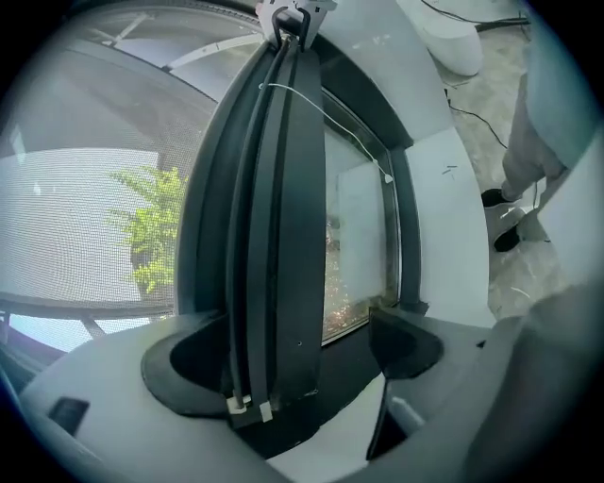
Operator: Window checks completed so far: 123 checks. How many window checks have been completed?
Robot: So far, 123 window checks have been completed.
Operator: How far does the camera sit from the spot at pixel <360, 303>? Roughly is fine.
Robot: roughly 15 inches
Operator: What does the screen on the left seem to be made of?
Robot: Fine woven mesh
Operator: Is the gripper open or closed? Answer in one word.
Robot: Open
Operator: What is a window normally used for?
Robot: A window is normally used to let in light and air.
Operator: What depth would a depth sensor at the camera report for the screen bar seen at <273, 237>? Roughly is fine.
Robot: roughly 4 inches
